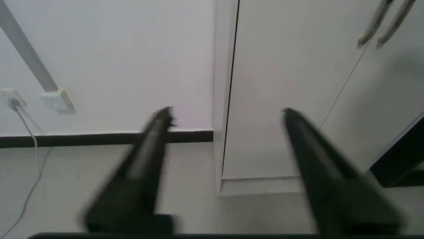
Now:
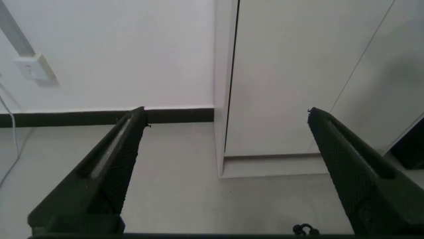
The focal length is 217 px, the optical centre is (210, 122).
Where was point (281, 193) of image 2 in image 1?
[270, 208]
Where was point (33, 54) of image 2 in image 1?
[56, 89]
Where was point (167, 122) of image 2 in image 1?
[172, 142]
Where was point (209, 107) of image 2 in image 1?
[209, 130]
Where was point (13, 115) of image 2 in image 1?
[35, 137]
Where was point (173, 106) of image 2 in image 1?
[177, 129]
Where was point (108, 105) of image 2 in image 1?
[120, 128]
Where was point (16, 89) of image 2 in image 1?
[38, 117]
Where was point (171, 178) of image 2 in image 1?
[176, 195]
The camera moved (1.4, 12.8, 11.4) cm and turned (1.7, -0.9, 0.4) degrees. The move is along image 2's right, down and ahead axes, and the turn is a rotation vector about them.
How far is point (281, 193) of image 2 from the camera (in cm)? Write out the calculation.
Same point in image 1: (270, 208)
Lens distortion: small
With the camera's turn undone = (270, 208) rotated by (-1.7, 0.9, -0.4) degrees = (275, 216)
Shift in y = 216 - 193 = 23 px
Pixels from centre = 216 - 122 = 94 px
Depth = (focal length × move down - pixels from centre × move ahead) / shift = (217 × 12.8 - 94 × 11.4) / 23 = (2777.6 - 1071.6) / 23 = 1706 / 23 = 74.2 cm
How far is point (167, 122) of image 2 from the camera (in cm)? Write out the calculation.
Same point in image 1: (172, 142)
Lens distortion: small
With the camera's turn undone = (172, 142) rotated by (-1.7, 0.9, -0.4) degrees = (176, 149)
Shift in y = 149 - 122 = 27 px
Pixels from centre = 149 - 122 = 27 px
Depth = (focal length × move down - pixels from centre × move ahead) / shift = (217 × 12.8 - 27 × 11.4) / 27 = (2777.6 - 307.8) / 27 = 2469.8 / 27 = 91.5 cm
